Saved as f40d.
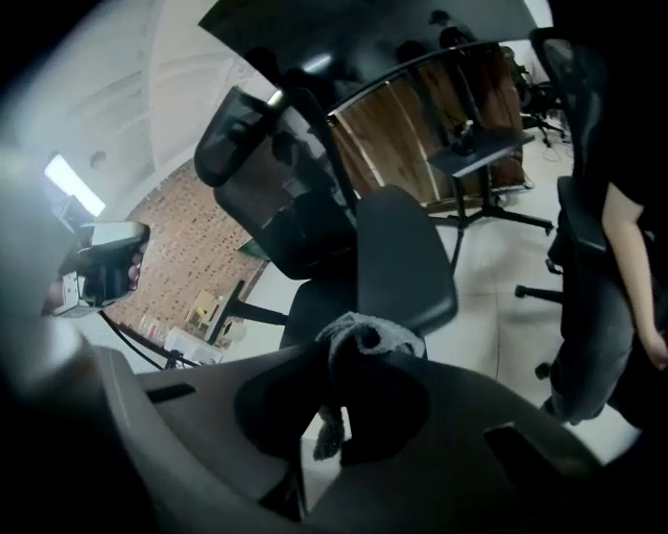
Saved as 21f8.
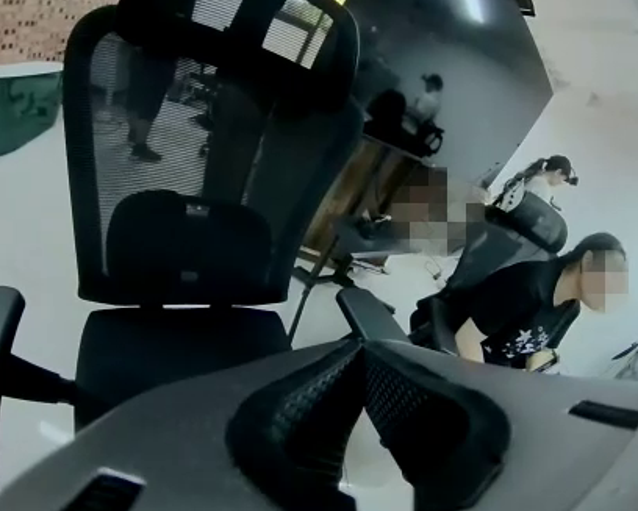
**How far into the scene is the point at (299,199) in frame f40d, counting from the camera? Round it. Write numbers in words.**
Forty-seven centimetres.

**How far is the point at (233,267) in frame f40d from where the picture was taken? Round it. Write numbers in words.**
Two hundred fifty-five centimetres.

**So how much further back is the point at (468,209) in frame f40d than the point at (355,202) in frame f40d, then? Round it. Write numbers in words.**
Fifty-three centimetres.

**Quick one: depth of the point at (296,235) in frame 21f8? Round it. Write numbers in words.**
Fifty-two centimetres.

